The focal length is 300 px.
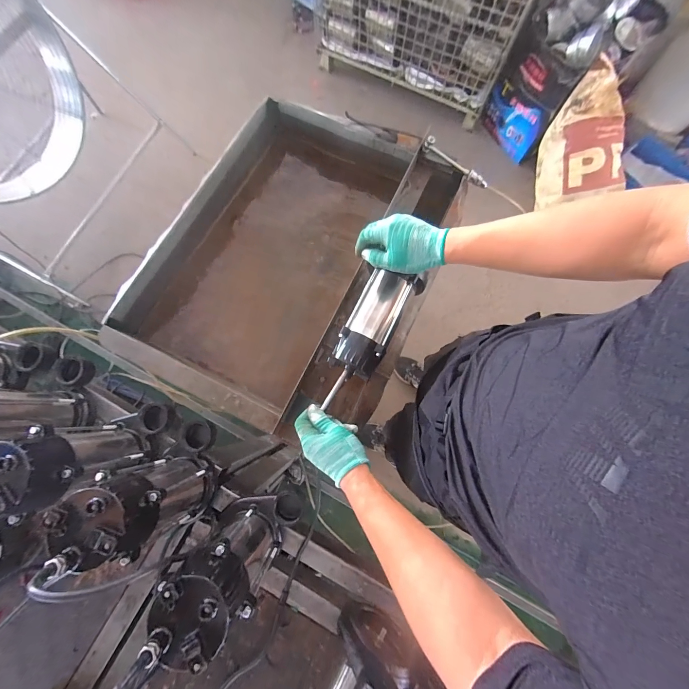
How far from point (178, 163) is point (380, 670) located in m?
1.97

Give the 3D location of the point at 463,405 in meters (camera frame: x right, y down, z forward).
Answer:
(0.151, 0.077, 0.382)

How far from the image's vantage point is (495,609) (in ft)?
1.01

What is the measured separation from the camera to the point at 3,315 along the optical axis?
49.29 inches

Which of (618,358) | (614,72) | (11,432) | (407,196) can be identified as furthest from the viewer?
(614,72)

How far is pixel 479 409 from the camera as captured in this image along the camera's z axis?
34.3 cm

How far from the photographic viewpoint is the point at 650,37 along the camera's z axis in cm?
129.5

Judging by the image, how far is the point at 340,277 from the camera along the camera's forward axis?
82.5 cm

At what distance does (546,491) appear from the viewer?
0.682ft

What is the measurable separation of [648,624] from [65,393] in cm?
76.3

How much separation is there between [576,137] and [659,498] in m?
1.68

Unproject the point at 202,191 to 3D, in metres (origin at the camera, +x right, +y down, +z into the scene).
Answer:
(-0.326, -0.350, 0.692)

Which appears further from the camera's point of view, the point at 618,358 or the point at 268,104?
the point at 268,104

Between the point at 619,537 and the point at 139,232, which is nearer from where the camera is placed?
the point at 619,537

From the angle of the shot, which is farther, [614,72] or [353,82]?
[353,82]

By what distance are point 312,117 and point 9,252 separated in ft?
4.83

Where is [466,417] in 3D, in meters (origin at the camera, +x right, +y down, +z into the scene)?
(0.148, 0.089, 0.367)

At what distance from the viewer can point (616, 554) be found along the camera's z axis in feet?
0.53

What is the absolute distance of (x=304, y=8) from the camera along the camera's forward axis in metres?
1.73

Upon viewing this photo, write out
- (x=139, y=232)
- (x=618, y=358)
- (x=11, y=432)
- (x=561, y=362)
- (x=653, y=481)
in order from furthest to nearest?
(x=139, y=232) → (x=11, y=432) → (x=561, y=362) → (x=618, y=358) → (x=653, y=481)

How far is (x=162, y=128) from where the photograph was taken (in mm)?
1403

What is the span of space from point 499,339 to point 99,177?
2.14 m

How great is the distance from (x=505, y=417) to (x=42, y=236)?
79.25 inches
